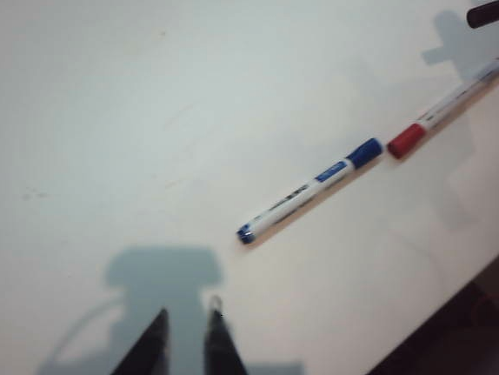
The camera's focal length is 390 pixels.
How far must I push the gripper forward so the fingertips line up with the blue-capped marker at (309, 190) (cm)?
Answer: 21.6
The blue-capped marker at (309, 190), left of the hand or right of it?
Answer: right
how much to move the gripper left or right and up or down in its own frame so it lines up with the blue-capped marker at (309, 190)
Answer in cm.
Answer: right by 7.5; down by 9.8
